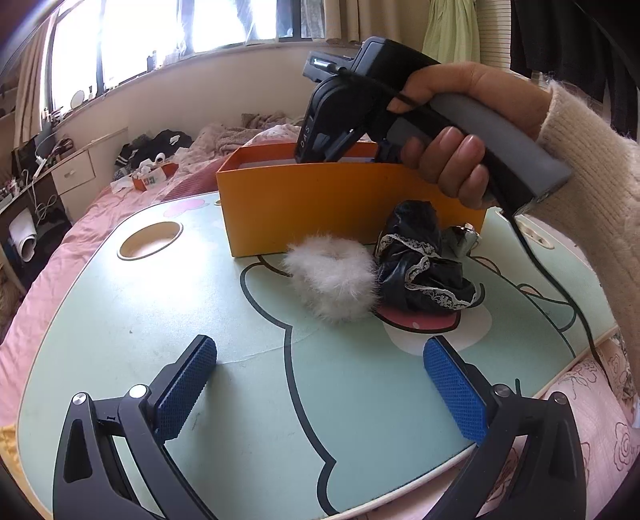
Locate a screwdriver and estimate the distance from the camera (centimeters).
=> No screwdriver in view, so I can't say.
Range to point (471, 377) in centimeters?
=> That's 7.4 centimetres.
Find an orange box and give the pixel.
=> (320, 208)
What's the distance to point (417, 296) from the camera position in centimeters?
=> 12.7 centimetres from the camera.
